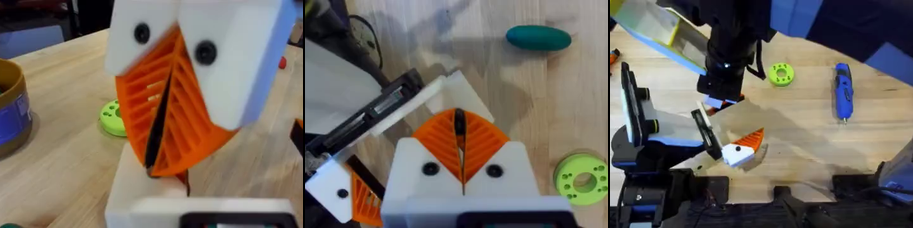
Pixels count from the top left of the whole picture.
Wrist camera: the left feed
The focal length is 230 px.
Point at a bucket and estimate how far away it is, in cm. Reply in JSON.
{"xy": [4, 108], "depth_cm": 29.0}
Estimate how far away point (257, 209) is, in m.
0.079
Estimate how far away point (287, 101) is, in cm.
55.5
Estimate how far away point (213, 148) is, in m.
0.130
